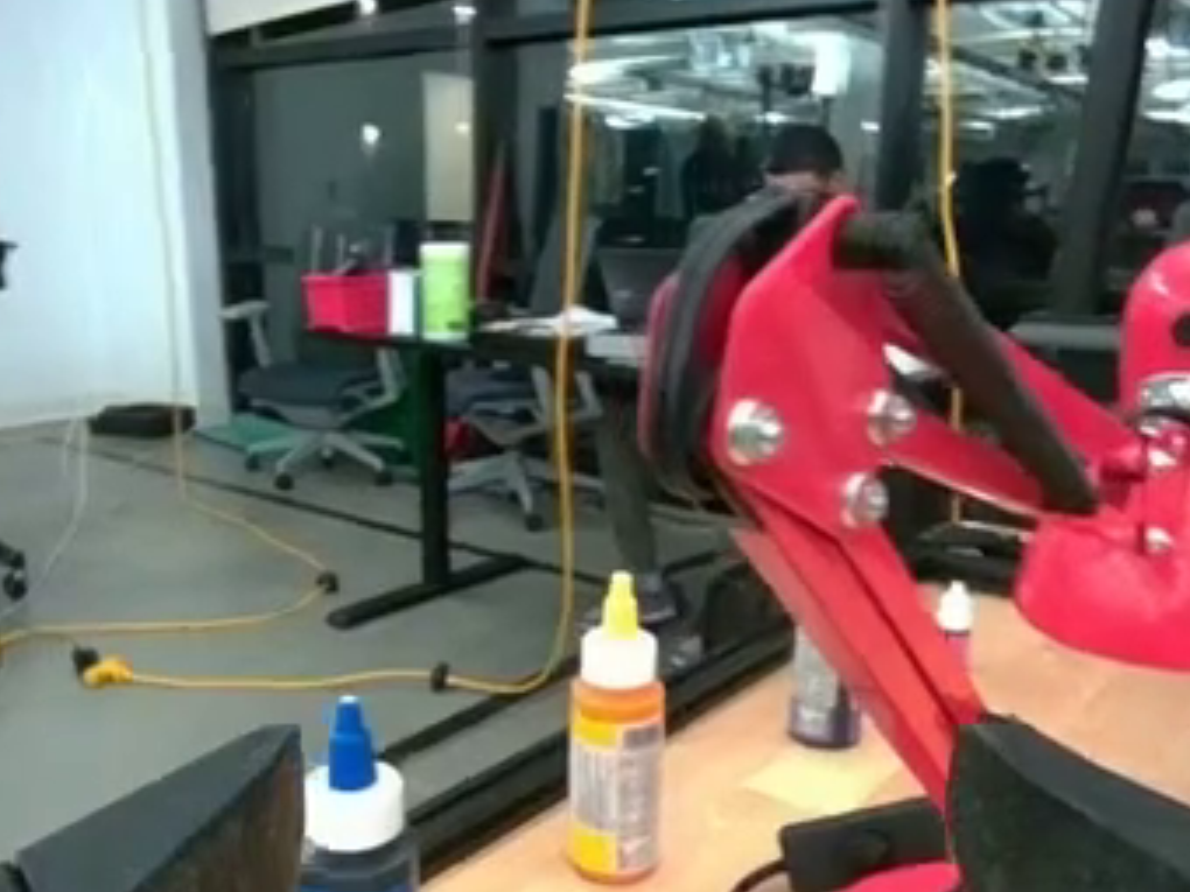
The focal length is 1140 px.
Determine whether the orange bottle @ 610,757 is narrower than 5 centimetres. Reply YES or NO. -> YES
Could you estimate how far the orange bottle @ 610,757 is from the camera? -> ~425 millimetres
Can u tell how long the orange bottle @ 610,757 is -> ~120 millimetres
